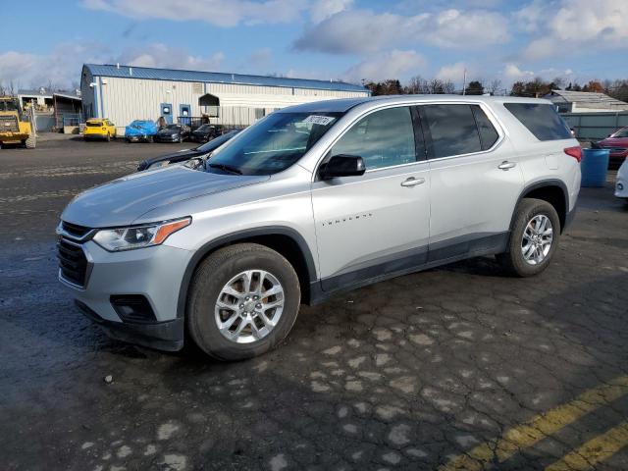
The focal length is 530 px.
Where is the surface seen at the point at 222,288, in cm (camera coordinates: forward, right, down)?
(350, -60, 35)

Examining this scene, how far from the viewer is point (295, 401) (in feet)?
10.5

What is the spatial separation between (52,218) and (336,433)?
316 inches

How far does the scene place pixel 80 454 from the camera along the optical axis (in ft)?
8.96

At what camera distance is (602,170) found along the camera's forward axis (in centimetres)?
1280

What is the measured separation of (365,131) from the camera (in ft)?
14.0

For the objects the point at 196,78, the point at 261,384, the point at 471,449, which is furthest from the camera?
the point at 196,78

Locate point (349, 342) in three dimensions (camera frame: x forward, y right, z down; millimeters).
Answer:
(4008, 270, 810)

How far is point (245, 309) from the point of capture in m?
3.65

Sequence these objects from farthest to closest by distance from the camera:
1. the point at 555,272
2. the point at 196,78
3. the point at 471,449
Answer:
the point at 196,78, the point at 555,272, the point at 471,449

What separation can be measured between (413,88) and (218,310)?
53.9 m

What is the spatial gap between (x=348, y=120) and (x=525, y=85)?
80.9m

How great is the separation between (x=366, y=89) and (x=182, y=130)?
29.9 metres

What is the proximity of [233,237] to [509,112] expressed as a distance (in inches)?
128

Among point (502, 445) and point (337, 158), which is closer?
point (502, 445)

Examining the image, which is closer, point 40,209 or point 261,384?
point 261,384

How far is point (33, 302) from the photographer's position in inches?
196

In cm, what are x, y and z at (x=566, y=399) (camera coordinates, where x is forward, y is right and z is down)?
(317, 151, 98)

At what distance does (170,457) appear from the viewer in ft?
8.87

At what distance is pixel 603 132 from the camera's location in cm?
2783

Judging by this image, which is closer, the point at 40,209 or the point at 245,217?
the point at 245,217

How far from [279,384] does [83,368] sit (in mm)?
1408

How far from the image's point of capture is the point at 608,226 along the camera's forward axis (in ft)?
26.9
